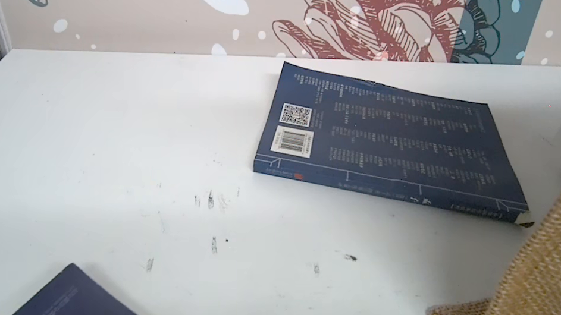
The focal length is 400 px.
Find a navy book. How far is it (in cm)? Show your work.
Location: (357, 135)
Edge pixels: (268, 116), (510, 165)
Span in pixels = sqrt((510 - 268)^2 + (165 - 116)^2) = 247 px
Physical span: about 18.5 cm
Distance = focal length * physical span / span in pixels = 400 * 18.5 / 247 = 30.0 cm
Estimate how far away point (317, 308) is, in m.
0.22
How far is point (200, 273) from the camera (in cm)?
23.4
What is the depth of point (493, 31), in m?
0.47
